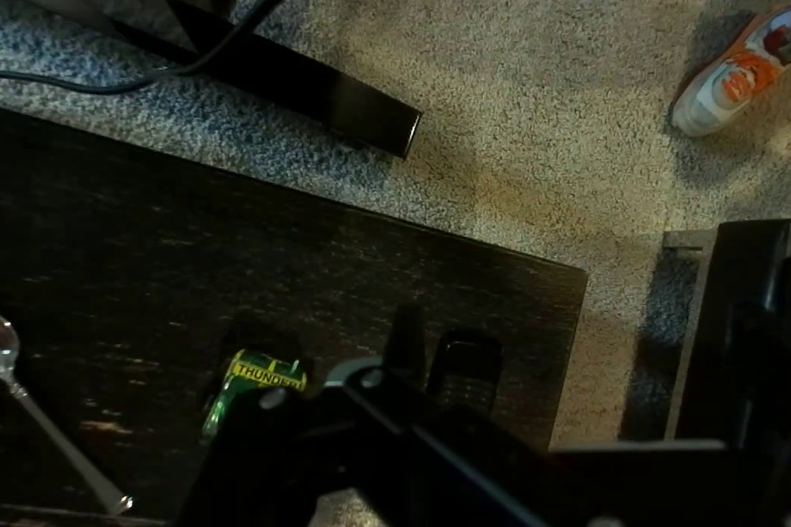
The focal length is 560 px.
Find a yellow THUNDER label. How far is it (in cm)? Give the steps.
Pixel: (245, 371)
Edge pixels: (233, 368), (303, 388)
Span in the image = √((303 - 233)² + (388 - 368)²) = 73 px
Physical span ≈ 5.3 cm
Distance = focal length · physical span / span in the image = 560 · 5.3 / 73 = 40.7 cm
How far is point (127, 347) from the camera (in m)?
0.413
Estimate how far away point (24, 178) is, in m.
0.396
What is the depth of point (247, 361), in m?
0.421
